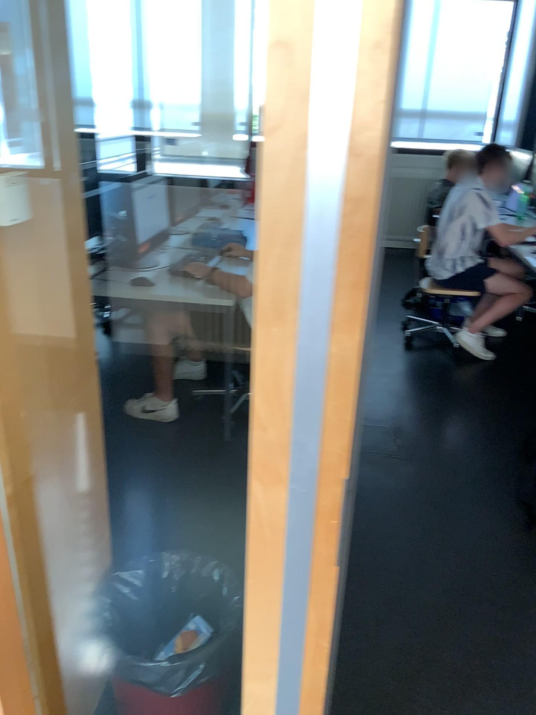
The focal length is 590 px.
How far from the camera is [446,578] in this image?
6.88 feet

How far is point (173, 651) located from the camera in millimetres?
1575

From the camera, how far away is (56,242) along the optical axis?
118cm

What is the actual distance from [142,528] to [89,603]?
2.22ft

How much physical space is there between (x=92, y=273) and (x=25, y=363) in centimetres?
189

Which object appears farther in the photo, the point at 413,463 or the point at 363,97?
the point at 413,463

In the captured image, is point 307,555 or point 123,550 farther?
point 123,550

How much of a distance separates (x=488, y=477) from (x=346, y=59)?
2479 millimetres

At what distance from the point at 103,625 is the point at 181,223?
304 cm

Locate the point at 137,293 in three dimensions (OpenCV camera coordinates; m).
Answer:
(-0.60, -0.26, 2.75)

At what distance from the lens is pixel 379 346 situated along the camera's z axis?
419 centimetres

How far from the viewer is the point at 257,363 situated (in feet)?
2.26

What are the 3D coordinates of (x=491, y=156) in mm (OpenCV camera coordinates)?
(1494, -1286, 3953)

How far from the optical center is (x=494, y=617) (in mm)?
1951

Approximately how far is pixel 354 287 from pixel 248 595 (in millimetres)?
496

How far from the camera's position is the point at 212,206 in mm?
4367

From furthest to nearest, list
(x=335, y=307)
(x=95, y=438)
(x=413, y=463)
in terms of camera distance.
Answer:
(x=413, y=463) → (x=95, y=438) → (x=335, y=307)

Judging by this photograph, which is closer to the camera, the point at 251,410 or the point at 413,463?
the point at 251,410

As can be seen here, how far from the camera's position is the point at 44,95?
3.51ft

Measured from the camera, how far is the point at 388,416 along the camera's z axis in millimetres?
3189

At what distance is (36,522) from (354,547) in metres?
1.36

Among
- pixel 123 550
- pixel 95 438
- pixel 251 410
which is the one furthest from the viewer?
pixel 123 550

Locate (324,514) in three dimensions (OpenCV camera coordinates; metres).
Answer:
(0.08, 0.22, 0.79)
